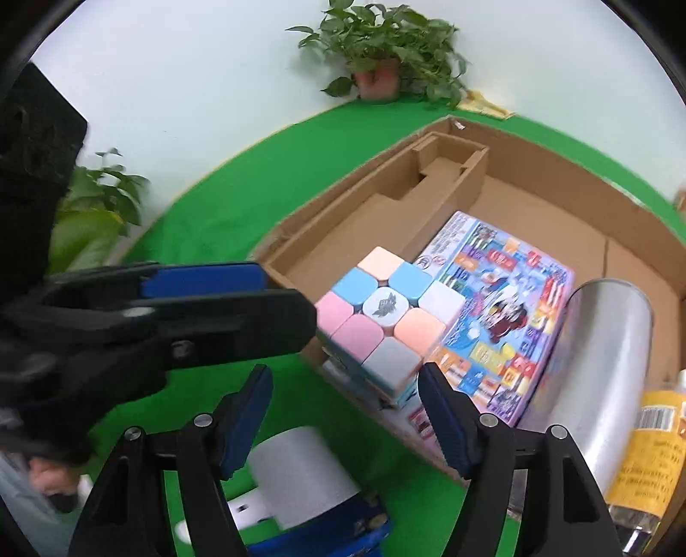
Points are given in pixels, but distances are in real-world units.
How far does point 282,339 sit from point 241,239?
305 mm

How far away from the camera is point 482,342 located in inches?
6.33

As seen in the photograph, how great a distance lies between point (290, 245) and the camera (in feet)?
0.659

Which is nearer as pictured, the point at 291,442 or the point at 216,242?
the point at 291,442

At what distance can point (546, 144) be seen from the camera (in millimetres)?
371

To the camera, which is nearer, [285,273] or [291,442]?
[291,442]

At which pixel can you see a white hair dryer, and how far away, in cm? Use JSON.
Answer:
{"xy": [300, 476], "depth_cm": 12.5}

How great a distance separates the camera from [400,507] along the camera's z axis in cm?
14.0

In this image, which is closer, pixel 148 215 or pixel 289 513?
pixel 289 513

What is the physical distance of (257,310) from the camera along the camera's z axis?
0.070 metres

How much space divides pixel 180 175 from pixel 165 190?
0.052m

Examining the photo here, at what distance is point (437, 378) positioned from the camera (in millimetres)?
93

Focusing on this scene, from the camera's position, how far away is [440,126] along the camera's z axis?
0.895ft

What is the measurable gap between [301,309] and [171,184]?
643 millimetres

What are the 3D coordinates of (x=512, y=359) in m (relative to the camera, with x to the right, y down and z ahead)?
(0.111, 0.041, 0.148)

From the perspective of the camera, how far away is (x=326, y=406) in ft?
0.644

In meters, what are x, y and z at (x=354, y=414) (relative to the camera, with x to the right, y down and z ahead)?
(0.007, 0.089, 0.188)

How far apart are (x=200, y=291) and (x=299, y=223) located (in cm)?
11.7
